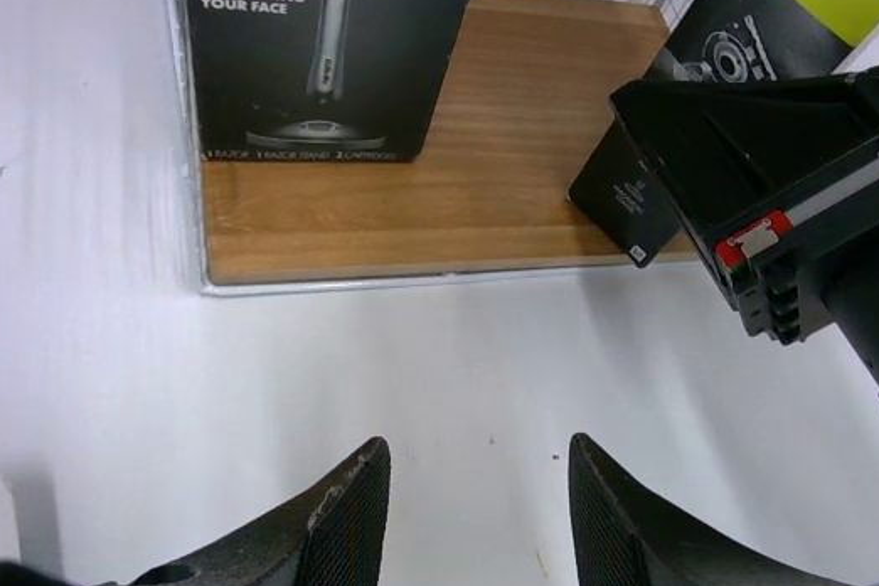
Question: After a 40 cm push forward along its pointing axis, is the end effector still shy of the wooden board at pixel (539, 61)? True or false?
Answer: False.

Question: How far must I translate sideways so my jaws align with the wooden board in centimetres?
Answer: 3.6 cm to the right.

